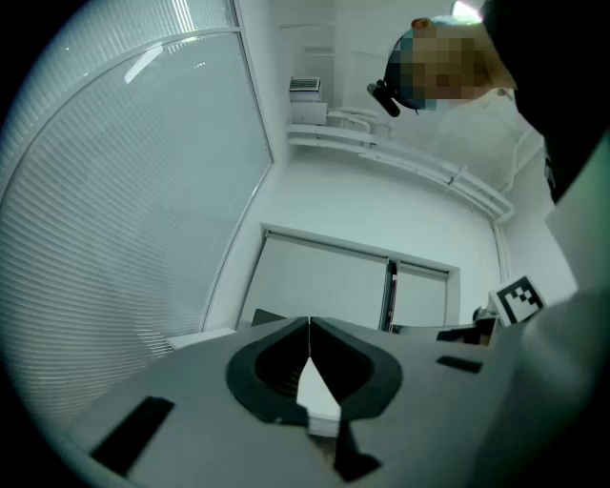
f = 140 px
Estimate how far from the lens the spot at pixel <398, 198> is. In feet, please. Format: JSON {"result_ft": 4.9}
Estimate the distance between the camera and the spot at pixel <283, 257>. In feet, please. Format: JSON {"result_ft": 4.6}
what depth is the spot at pixel <181, 272> at
In feet, please. Format: JSON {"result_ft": 2.1}
Please estimate how far the spot at pixel <423, 146> lies from the spot at pixel <181, 272>. In feet, please. Format: JSON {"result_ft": 8.6}
Estimate how far the spot at pixel <398, 198> lies from the spot at pixel <381, 252> in the physical scene. In feet, please. Format: JSON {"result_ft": 2.4}
Calculate the distance from the spot at pixel <411, 130> to the spot at pixel <286, 176>. In feet, please. Format: JSON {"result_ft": 5.4}
